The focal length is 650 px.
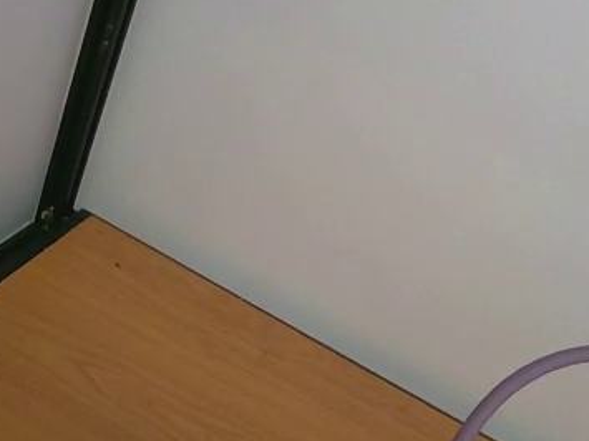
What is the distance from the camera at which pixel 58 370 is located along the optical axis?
0.523m

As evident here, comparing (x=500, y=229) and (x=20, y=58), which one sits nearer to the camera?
(x=20, y=58)

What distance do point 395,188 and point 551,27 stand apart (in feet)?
0.641

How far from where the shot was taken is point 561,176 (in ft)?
1.979

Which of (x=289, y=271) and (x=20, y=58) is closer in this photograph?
(x=20, y=58)

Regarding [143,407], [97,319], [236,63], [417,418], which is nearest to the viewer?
[143,407]

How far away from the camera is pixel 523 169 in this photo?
0.609 metres

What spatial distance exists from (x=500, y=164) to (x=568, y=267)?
4.92 inches

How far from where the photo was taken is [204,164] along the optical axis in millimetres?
688

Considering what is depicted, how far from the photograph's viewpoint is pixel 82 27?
0.620 metres

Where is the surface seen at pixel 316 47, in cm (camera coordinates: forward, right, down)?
(61.1, 2.0, -15.9)

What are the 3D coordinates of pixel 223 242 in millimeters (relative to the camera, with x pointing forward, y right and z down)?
(720, -79, 25)

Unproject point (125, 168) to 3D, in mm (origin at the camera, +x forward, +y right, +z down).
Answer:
(714, -186, -57)

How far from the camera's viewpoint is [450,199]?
2.092 feet

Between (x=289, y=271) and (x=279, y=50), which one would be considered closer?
(x=279, y=50)

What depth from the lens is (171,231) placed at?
0.731 meters

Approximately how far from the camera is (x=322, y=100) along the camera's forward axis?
63.0 cm

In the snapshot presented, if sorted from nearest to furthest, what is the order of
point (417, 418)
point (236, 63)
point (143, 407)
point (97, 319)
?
point (143, 407) → point (97, 319) → point (236, 63) → point (417, 418)

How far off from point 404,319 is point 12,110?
0.442m

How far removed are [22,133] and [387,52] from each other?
1.147 feet

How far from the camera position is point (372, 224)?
66.8cm

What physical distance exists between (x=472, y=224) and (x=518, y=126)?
0.341ft

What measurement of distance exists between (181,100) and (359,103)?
0.595 feet
